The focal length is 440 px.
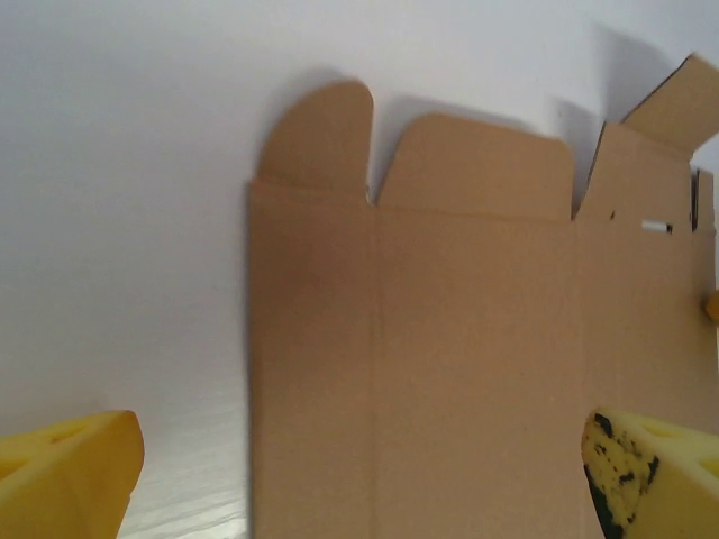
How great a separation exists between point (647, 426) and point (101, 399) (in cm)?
11.3

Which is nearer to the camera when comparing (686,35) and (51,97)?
(51,97)

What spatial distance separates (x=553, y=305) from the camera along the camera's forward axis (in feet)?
0.63

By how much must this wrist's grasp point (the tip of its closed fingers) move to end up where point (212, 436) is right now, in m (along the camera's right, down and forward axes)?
(-0.039, 0.008, 0.020)

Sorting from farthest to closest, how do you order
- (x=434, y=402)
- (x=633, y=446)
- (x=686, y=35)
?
(x=686, y=35), (x=434, y=402), (x=633, y=446)

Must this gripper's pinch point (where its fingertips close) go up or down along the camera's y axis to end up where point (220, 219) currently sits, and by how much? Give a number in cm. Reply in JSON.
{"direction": "up", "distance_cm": 4.7}

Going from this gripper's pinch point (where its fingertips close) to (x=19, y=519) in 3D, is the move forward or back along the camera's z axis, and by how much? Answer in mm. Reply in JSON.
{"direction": "back", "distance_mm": 28}

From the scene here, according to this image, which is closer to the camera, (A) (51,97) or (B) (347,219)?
(A) (51,97)

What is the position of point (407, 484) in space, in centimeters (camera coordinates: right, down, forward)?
(1.7, 7.2, 14.7)

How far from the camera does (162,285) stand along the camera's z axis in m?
0.11

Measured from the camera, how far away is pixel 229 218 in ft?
0.38

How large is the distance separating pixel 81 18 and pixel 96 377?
8.0 cm

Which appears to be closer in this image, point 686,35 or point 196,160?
point 196,160

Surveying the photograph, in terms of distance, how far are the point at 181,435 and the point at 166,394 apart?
0.01 meters

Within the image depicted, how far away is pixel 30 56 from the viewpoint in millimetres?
92

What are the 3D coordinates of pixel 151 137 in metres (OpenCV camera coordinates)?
(-0.049, -0.032, 0.105)

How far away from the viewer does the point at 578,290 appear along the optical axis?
7.92 inches

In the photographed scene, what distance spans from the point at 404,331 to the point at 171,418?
75mm

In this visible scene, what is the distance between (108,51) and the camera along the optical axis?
0.10 metres

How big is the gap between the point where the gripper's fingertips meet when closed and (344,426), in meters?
0.04

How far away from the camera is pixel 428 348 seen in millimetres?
152

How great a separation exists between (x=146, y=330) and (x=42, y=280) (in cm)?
2.4

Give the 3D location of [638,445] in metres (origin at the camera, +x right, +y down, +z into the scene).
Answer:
(0.050, 0.031, 0.077)

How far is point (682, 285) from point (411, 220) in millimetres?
213

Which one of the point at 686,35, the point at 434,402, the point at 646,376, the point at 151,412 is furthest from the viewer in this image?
the point at 686,35

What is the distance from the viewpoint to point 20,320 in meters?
0.09

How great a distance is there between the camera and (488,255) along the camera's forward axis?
0.17 metres
